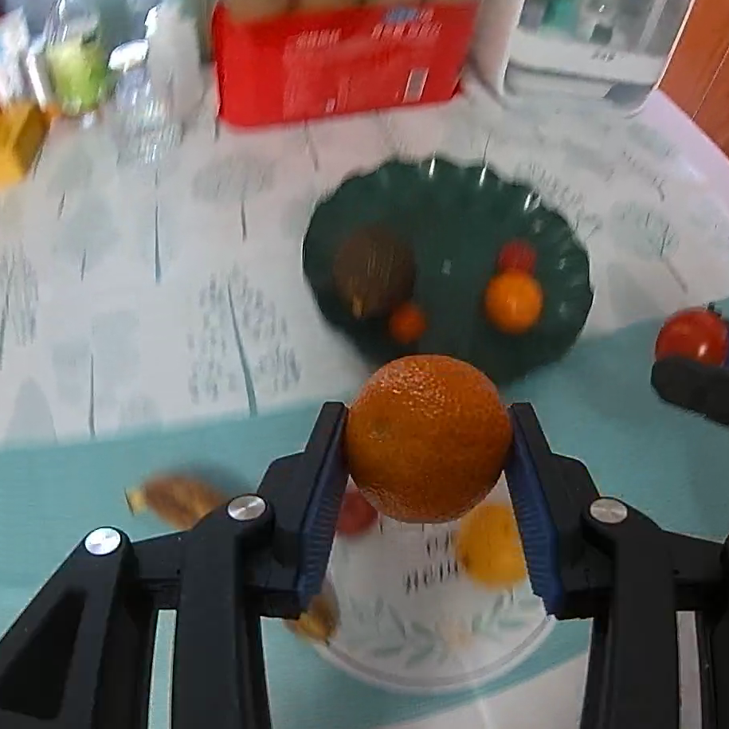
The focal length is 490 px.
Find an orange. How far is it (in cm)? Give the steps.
Pixel: (429, 424)
Opposite edges: (344, 438), (510, 438)
Size in the image = 510 - 344 = 166 px
True size ≈ 3.7 cm
Depth = focal length * true size / size in the image = 490 * 3.7 / 166 = 10.9 cm
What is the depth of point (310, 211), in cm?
43.8
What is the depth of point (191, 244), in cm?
39.7
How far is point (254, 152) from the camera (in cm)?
47.7
